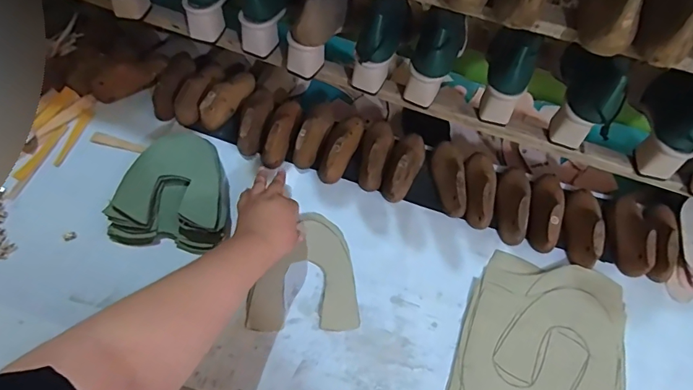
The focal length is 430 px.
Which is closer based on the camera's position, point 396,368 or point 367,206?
point 396,368

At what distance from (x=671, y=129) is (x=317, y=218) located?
503 mm

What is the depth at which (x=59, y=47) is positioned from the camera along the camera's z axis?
2.701 ft

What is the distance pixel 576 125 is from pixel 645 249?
0.215m

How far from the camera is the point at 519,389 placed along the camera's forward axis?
57.3 cm

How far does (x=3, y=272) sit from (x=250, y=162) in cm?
39.7

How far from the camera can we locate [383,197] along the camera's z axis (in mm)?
712

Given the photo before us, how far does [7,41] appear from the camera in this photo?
0.716m

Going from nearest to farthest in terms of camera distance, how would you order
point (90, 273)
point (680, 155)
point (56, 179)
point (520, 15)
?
point (520, 15) < point (680, 155) < point (90, 273) < point (56, 179)

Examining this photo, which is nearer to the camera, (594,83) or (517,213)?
(594,83)

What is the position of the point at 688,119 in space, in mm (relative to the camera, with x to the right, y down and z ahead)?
(437, -96, 552)

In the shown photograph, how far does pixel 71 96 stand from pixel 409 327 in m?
0.697

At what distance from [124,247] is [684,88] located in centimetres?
82.5

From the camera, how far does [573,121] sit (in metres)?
0.608

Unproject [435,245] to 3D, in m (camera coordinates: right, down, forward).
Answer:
(0.140, 0.080, 0.681)

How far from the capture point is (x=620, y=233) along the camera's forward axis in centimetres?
67.7

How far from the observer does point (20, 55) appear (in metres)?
0.747

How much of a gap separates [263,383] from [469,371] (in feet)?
0.911

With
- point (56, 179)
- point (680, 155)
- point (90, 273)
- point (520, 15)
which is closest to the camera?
point (520, 15)

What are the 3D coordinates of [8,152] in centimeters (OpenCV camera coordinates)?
(-66.7, -8.4, 85.3)

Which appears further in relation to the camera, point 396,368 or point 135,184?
point 135,184

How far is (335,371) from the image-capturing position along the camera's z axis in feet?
1.922

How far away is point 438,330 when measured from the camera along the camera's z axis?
614mm
